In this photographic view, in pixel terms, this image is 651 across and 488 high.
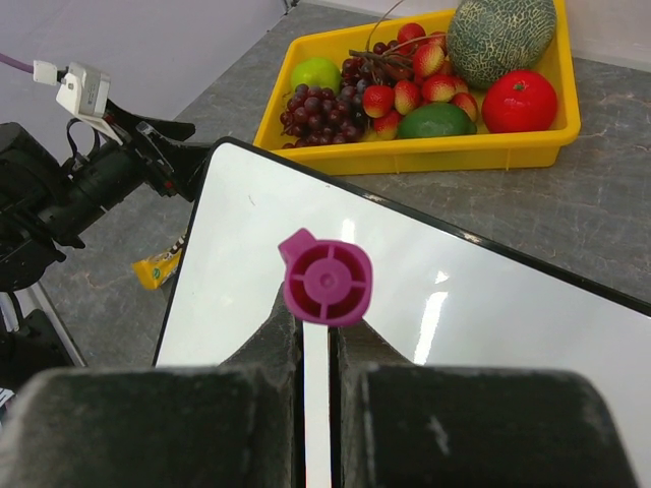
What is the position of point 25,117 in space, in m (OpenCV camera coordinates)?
(-0.479, -0.205, 0.633)

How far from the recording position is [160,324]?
0.500 metres

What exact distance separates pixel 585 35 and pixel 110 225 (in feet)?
2.395

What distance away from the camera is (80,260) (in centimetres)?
61.1

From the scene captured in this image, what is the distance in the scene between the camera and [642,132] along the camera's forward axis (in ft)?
1.395

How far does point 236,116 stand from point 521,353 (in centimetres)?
59.5

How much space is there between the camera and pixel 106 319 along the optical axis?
53.3 centimetres

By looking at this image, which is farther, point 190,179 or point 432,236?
point 190,179

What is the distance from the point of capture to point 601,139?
0.436 m

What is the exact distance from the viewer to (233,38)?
0.809 metres

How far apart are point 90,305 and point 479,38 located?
1.988 feet

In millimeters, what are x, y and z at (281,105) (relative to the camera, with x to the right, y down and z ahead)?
(-60, -197, 562)

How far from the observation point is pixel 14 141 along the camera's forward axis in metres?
0.347

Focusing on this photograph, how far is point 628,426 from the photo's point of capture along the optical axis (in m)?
0.180

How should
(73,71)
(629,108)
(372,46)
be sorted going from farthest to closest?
1. (372,46)
2. (629,108)
3. (73,71)

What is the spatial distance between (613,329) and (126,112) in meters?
0.456

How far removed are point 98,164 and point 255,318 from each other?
247 mm

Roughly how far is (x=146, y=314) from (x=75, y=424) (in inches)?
20.93

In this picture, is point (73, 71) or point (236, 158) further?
point (73, 71)

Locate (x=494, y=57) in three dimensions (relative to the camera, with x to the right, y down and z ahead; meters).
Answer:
(0.192, -0.210, 0.442)

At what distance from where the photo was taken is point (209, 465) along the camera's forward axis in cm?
3.1

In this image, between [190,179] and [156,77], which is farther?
[156,77]

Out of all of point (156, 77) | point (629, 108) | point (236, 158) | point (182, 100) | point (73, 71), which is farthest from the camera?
point (182, 100)
